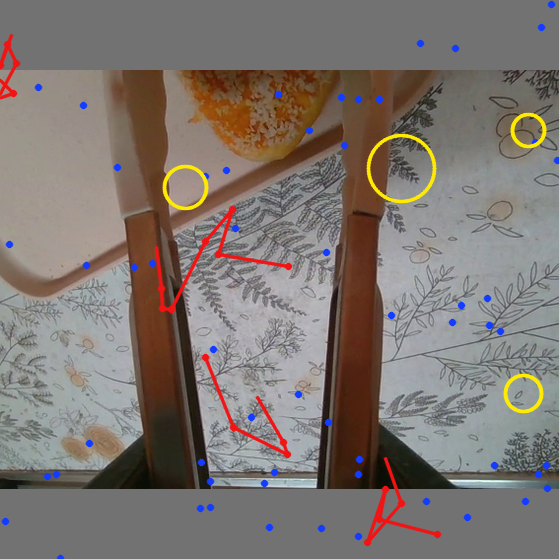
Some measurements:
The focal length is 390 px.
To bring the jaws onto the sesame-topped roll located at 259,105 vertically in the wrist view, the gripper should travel 7.6 centimetres up.
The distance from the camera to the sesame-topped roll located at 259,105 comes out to 12.6 centimetres.
